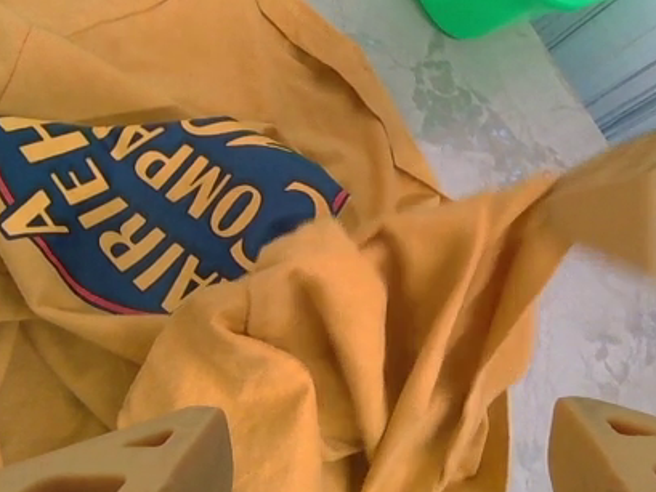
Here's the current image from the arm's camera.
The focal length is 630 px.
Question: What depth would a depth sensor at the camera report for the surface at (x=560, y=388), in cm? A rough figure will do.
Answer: The distance from the camera to the surface at (x=560, y=388) comes out to 41 cm.

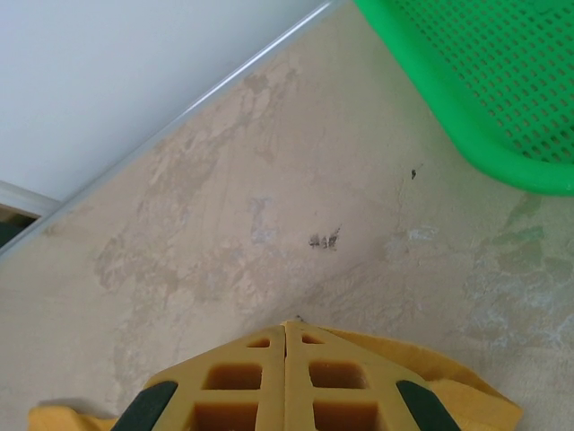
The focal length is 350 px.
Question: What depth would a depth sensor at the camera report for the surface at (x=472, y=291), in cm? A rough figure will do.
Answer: The distance from the camera to the surface at (x=472, y=291) comes out to 25 cm.

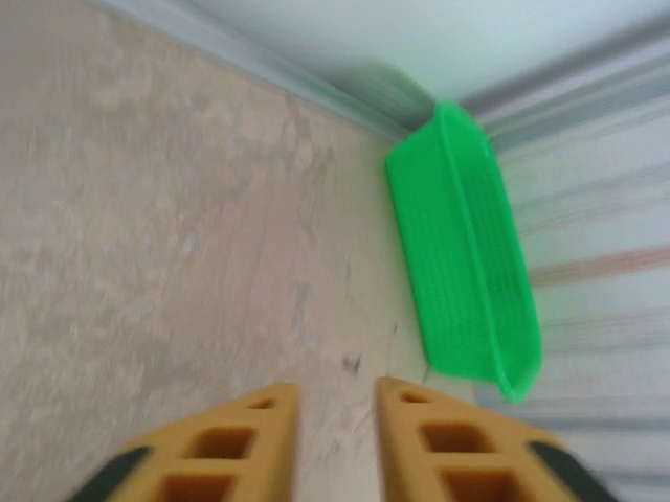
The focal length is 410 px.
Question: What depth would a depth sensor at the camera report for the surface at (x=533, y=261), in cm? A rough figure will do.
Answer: The distance from the camera to the surface at (x=533, y=261) comes out to 65 cm.

